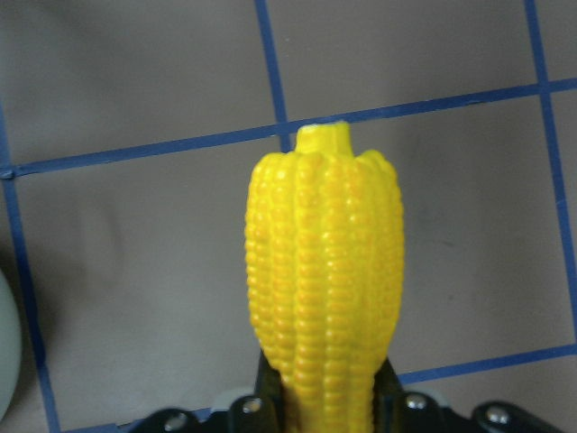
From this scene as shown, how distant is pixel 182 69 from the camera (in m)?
0.359

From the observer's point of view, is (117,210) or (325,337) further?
(117,210)

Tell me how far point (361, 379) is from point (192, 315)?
26.6 cm

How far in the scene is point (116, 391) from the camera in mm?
368

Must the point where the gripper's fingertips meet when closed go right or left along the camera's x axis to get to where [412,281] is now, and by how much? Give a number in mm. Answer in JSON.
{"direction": "right", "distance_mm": 97}

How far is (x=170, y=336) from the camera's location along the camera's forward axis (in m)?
0.368

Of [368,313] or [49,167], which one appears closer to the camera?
[368,313]

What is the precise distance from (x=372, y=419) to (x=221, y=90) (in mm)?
298

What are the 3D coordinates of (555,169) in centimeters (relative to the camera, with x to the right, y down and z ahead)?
(23.7, -4.3, 37.1)

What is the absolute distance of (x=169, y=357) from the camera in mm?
368

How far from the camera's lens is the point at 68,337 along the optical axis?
0.365 metres

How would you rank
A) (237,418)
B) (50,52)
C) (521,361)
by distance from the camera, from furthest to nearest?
(521,361)
(50,52)
(237,418)

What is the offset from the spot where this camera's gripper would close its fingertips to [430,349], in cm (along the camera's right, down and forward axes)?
(11.4, 6.0, 21.5)

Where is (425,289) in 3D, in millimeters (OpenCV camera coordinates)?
(121, 63, 373)

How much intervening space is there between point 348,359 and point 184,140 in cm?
28.3

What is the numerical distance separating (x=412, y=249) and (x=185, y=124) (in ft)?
0.743

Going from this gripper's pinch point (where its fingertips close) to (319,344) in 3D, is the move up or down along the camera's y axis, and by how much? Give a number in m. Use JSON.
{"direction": "up", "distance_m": 0.021}

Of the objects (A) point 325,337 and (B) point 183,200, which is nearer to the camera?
(A) point 325,337

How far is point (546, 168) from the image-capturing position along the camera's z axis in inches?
14.59

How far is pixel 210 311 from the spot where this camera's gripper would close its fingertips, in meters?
0.224

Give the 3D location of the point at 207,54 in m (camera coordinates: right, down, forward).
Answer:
(-0.070, -0.140, 0.359)

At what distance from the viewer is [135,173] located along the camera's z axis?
1.183ft

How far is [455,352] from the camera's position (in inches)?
14.82

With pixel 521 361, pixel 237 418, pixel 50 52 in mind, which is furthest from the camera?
pixel 521 361

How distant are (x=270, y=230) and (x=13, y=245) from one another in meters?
0.329

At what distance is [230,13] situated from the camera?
14.10 inches

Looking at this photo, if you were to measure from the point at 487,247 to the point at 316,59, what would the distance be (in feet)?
0.732
